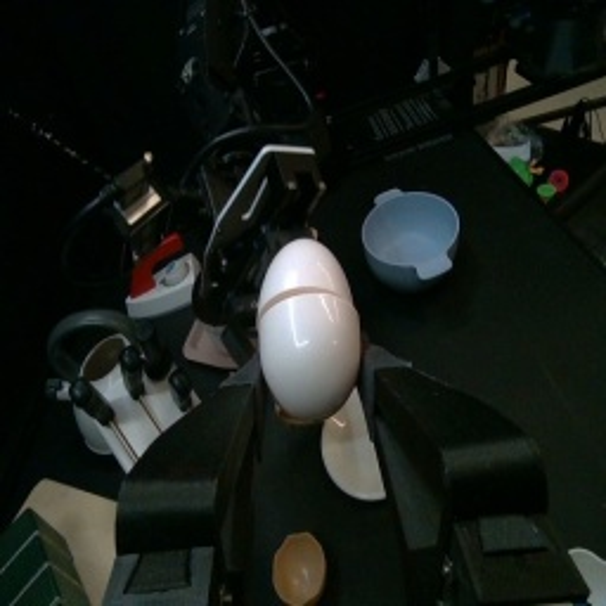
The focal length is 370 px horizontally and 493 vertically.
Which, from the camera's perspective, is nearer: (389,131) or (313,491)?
(313,491)

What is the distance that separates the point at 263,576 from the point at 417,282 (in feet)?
0.94

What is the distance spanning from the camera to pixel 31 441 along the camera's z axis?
1.621ft

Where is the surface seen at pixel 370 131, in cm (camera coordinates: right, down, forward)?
(13.3, -26.5, 74.7)

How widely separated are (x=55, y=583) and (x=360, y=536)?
230mm

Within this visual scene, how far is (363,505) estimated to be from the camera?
13.51 inches

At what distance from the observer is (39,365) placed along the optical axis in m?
0.55

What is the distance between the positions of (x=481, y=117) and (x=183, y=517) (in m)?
0.79

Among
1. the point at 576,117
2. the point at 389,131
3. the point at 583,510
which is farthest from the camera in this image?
the point at 576,117

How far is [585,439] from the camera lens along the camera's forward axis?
331 millimetres

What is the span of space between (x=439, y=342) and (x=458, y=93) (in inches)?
20.75

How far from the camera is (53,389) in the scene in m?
0.36

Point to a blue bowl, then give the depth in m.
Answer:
(413,235), 0.538 m

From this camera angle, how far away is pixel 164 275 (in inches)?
21.17

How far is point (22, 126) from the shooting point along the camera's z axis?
0.57 m

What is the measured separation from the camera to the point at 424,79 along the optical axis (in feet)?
2.61

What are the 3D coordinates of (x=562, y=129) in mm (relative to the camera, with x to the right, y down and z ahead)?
(698, -360, 994)

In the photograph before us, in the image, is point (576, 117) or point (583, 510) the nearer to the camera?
point (583, 510)
